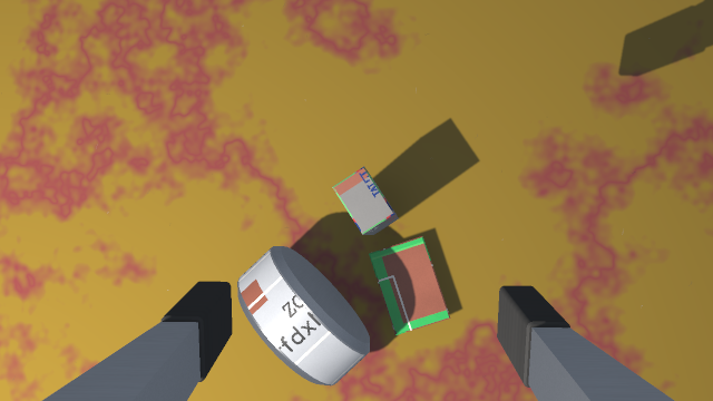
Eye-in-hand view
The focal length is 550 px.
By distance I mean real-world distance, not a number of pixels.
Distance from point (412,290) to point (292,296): 0.09 m
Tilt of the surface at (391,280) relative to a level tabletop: 0 degrees
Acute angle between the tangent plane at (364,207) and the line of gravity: 90 degrees
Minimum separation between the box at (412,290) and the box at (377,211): 0.01 m
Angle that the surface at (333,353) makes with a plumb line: 50 degrees
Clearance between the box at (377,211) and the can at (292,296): 0.04 m
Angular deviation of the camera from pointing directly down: 7 degrees
